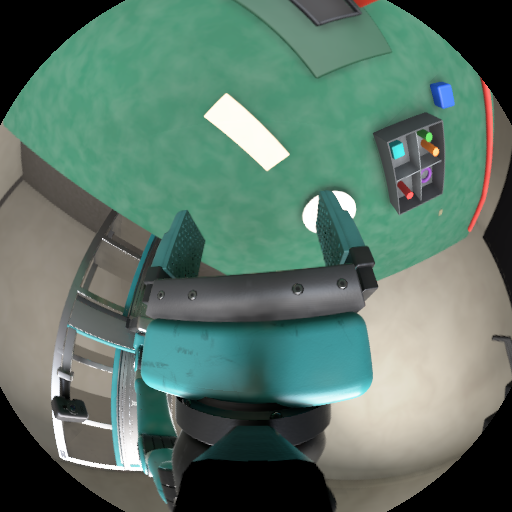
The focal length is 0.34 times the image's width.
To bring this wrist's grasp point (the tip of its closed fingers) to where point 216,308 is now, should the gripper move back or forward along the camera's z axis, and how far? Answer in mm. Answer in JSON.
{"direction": "back", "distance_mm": 64}

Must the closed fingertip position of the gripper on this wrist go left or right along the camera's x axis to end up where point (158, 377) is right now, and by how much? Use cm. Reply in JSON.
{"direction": "left", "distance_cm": 3.7}

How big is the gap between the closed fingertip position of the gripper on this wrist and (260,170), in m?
0.186

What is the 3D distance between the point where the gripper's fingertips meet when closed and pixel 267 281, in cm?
7.3

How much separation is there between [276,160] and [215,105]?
13.1 centimetres

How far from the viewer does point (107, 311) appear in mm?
442

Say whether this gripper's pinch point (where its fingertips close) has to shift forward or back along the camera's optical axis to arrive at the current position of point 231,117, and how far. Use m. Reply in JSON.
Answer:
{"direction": "forward", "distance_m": 0.062}

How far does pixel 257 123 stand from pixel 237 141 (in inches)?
1.66

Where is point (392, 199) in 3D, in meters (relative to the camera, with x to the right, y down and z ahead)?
(0.291, -0.120, 0.275)

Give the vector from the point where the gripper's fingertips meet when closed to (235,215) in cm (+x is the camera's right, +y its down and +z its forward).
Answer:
(-4.2, -5.7, 23.0)

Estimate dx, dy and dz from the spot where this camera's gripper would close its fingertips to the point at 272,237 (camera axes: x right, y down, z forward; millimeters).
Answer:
(41, -16, 288)

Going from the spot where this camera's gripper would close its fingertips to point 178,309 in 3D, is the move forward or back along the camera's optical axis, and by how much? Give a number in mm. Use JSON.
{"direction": "back", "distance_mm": 62}

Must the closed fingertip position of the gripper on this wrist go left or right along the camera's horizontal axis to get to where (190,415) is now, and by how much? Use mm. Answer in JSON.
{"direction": "left", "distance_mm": 20}

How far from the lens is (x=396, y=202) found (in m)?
0.258

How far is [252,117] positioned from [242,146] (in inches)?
1.99

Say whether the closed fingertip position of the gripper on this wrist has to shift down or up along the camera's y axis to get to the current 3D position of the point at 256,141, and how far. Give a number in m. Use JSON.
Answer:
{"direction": "up", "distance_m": 0.145}

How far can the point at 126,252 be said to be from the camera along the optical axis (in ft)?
2.088

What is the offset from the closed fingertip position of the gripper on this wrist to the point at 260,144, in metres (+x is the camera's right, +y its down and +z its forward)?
(0.008, -0.142, 0.100)

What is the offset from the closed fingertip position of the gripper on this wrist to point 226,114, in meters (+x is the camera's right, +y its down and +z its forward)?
(-0.041, -0.172, 0.058)

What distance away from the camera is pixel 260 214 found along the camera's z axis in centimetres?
35.6
